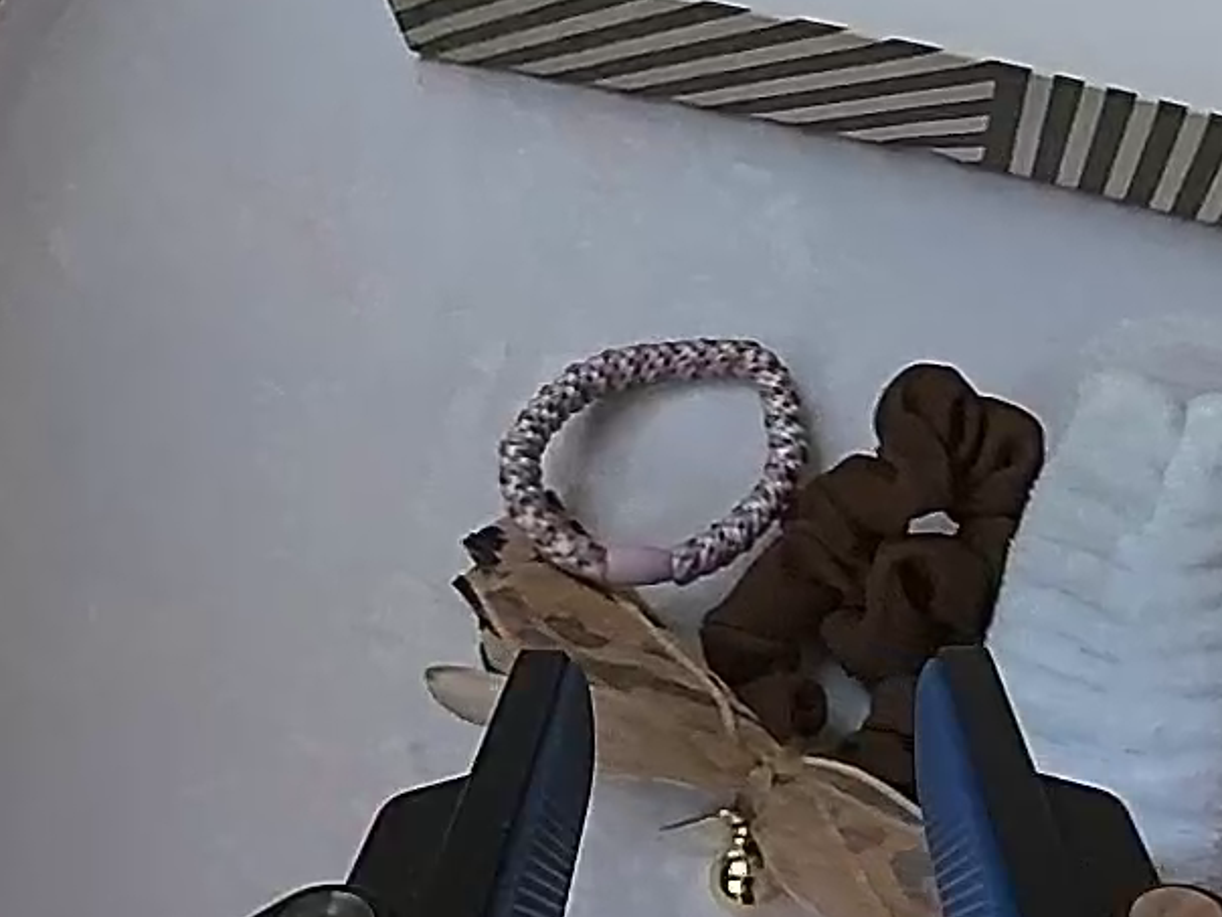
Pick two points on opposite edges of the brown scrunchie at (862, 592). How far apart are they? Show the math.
Physical span ≈ 4.0 cm
Edge pixels: (787, 516), (988, 612)
Span in pixels = sqrt((988 - 787)^2 + (612 - 516)^2) = 223 px
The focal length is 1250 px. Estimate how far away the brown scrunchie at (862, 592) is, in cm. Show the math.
Depth = focal length * physical span / span in pixels = 1250 * 4.0 / 223 = 22.4 cm
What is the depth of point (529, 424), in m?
0.231
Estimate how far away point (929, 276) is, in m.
0.262
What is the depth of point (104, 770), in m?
0.211
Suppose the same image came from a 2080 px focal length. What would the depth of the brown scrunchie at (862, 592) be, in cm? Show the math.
Depth = focal length * physical span / span in pixels = 2080 * 4.0 / 223 = 37.3 cm
